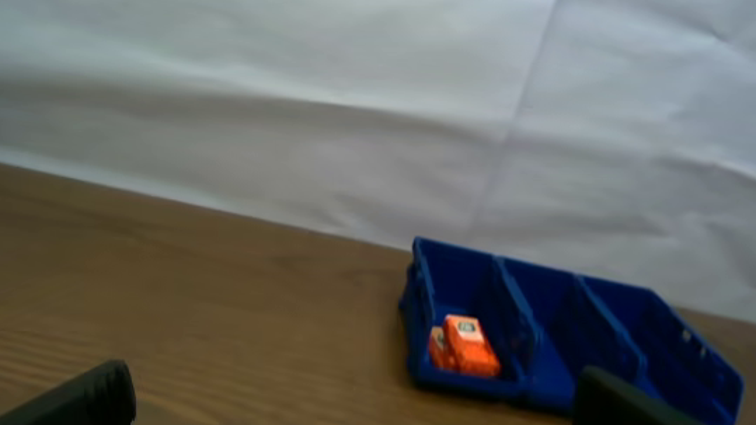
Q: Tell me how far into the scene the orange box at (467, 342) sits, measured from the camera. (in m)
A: about 0.415 m
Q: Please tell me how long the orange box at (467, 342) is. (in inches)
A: about 2.4 in
